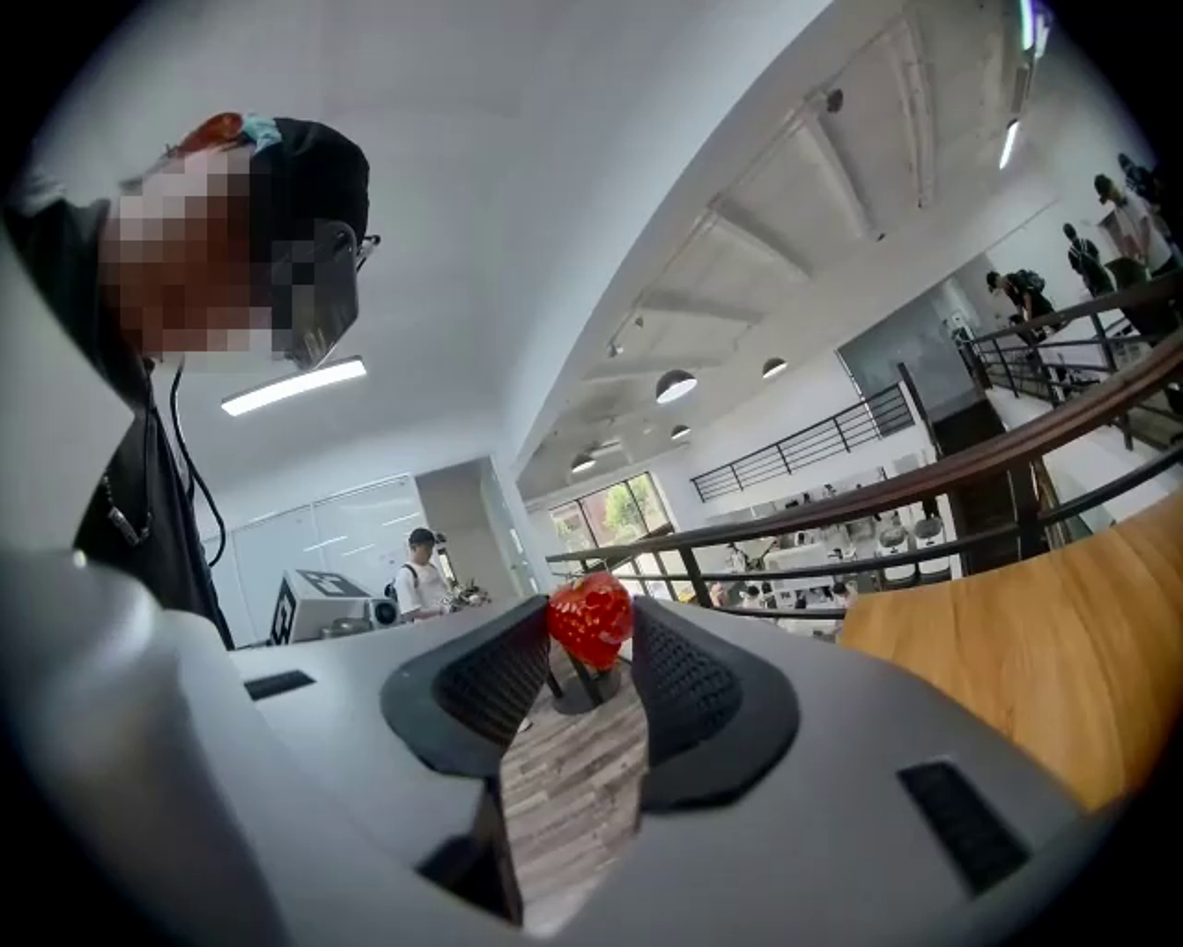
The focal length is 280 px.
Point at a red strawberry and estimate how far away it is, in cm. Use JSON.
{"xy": [592, 614], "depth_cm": 7.7}
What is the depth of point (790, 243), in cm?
196.5
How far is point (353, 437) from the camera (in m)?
1.841
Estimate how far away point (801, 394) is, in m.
3.305
